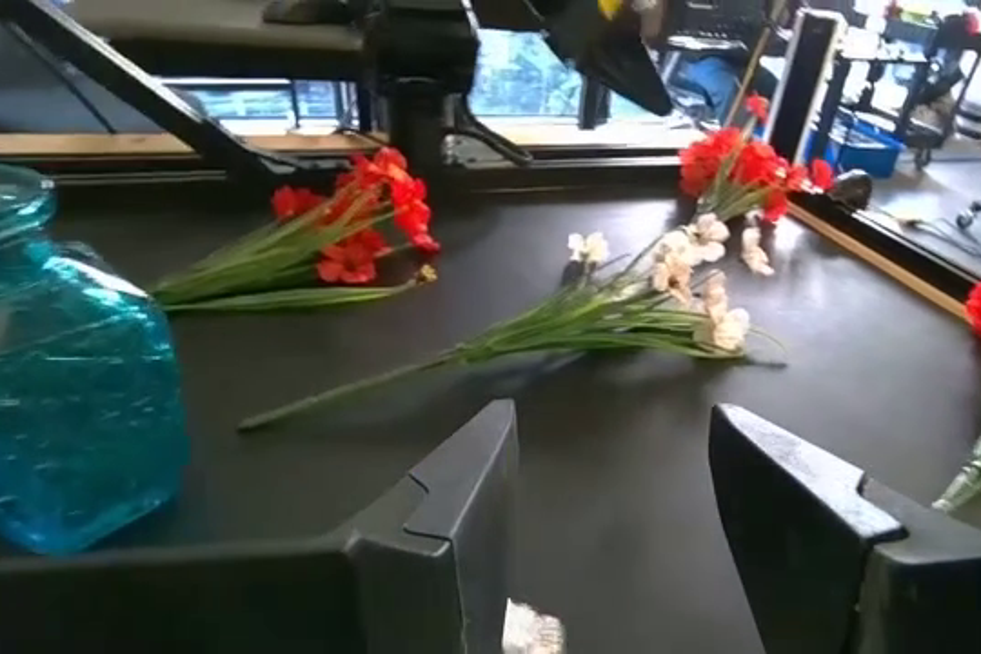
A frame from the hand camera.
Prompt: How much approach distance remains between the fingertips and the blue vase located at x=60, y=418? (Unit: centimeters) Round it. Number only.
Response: 6

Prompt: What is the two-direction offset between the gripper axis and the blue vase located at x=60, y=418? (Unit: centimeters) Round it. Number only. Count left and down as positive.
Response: 17, 3

